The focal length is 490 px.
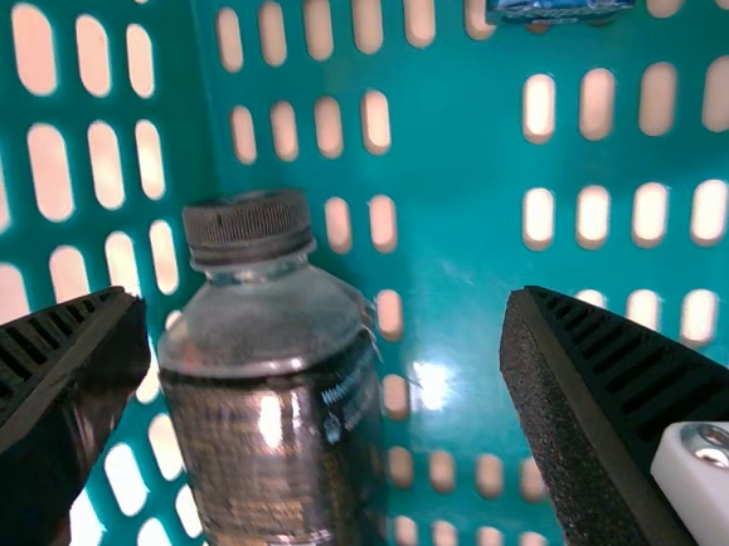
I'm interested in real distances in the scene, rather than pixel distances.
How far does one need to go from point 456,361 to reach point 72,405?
14.5cm

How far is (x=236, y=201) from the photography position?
146 millimetres

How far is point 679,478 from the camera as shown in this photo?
0.061m

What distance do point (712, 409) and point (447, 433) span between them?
14.4cm

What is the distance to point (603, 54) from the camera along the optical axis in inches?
6.05

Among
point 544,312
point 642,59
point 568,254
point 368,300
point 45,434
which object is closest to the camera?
point 45,434

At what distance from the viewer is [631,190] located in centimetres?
16.4

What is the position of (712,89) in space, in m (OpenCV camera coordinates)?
(0.108, -0.057, 0.151)

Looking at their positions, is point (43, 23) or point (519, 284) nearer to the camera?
point (43, 23)

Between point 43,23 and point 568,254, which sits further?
point 568,254

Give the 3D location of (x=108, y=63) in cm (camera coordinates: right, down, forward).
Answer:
(-7.9, -6.5, 14.8)

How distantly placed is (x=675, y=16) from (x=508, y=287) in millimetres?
100

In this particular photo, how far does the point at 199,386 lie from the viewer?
0.478 feet

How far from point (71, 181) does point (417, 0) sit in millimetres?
123

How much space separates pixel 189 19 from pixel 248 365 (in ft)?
0.426

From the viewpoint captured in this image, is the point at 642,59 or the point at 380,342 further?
the point at 380,342

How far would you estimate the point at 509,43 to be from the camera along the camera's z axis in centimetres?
15.9

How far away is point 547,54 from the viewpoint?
0.157m

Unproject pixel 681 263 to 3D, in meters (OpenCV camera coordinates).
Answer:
(0.109, -0.003, 0.168)

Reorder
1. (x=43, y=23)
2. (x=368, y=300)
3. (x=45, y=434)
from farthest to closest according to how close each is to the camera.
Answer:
(x=368, y=300), (x=43, y=23), (x=45, y=434)

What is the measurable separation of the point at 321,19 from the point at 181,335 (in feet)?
0.388

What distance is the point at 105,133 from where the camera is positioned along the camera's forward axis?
5.82 inches

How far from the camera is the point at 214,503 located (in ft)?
0.525
